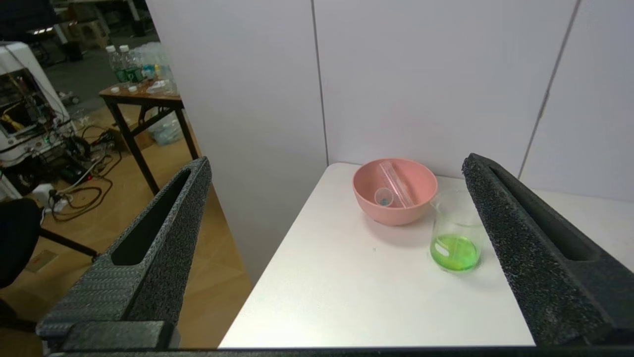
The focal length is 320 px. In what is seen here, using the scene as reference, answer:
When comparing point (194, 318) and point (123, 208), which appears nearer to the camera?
point (194, 318)

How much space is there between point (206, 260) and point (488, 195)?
1.639 metres

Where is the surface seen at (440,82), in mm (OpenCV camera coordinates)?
(230, -169, 578)

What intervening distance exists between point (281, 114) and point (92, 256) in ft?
4.914

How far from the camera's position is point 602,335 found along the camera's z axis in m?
0.062

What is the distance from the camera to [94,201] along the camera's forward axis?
214.3 cm

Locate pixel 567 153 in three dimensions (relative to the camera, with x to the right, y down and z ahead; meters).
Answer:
(0.454, -0.040, 0.567)

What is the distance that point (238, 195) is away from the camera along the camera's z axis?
3.374 feet

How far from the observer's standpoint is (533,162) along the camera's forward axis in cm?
60.0

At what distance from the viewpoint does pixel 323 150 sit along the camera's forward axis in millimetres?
778

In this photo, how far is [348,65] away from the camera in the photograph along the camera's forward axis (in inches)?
24.50

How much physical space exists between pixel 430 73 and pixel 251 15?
36.4cm

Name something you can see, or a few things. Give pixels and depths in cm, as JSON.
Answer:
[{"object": "dark-legged side table", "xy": [144, 98], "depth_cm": 173.9}, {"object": "wood-toned floor", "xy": [89, 230], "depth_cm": 191.0}]

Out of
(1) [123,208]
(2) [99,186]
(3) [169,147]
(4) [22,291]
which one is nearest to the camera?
(4) [22,291]

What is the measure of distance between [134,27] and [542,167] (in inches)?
188.35

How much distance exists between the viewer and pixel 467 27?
1.674 feet

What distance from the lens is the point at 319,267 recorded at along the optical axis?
54.0 centimetres

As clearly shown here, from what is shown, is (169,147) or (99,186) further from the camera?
(169,147)
